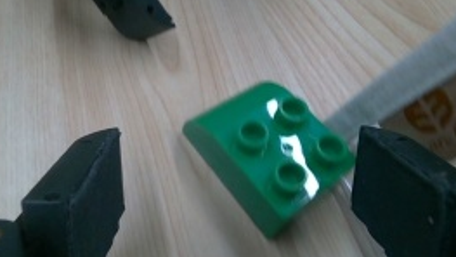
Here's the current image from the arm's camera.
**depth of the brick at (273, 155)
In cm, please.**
The camera is 11.1 cm from the brick at (273, 155).

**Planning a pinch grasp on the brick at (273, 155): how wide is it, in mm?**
Probably around 36 mm.

